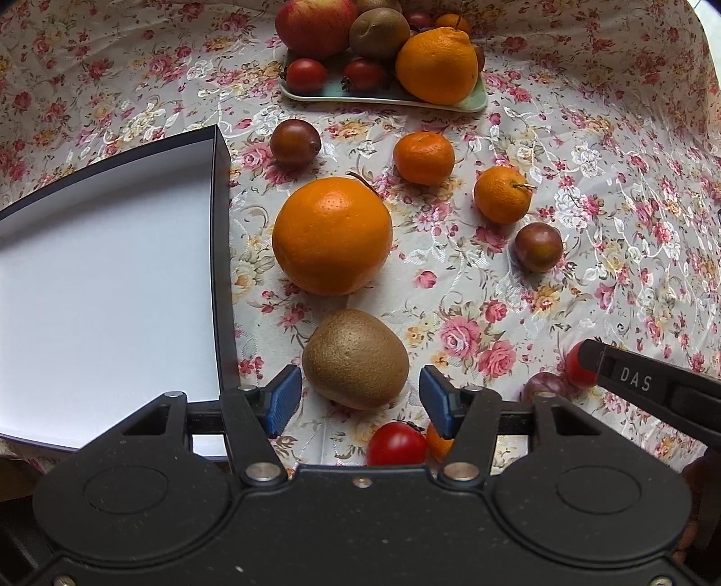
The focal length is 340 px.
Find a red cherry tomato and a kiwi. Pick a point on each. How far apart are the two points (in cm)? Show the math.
Red cherry tomato: pixel (396, 444), depth ≈ 17.1 cm
Kiwi: pixel (354, 359), depth ≈ 16.1 cm
Gap across the image ≈ 5.6 cm
Depth gap = 17.1 - 16.1 = 1.0 cm
Distance = sqrt(gap across the image^2 + depth gap^2) = sqrt(5.6^2 + 1.0^2) = 5.7 cm
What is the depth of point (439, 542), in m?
0.042
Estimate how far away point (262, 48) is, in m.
0.267
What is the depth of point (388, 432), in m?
0.175
